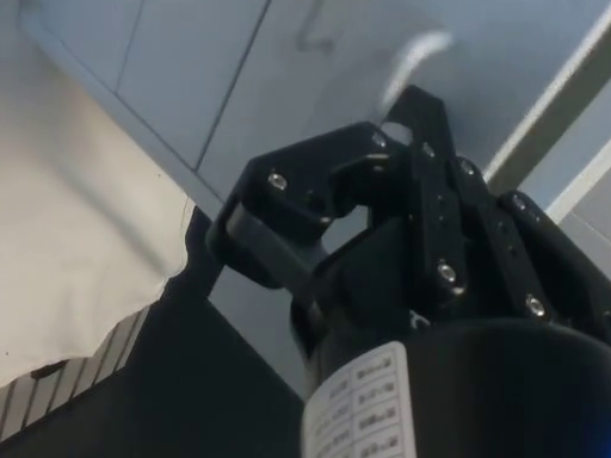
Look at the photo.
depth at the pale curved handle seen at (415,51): 0.313 meters
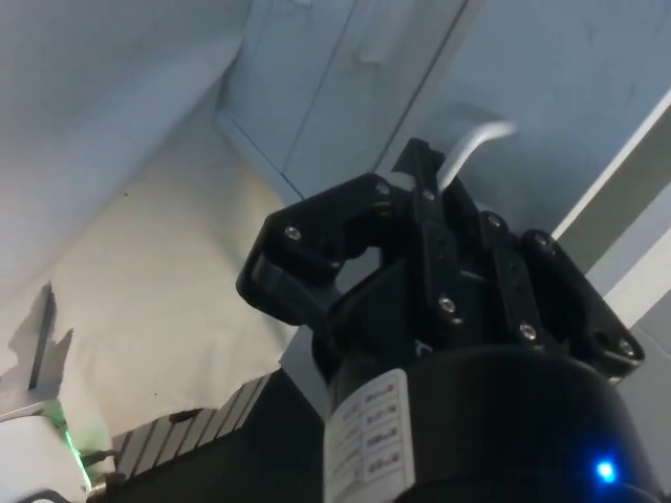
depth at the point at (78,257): 0.586 meters
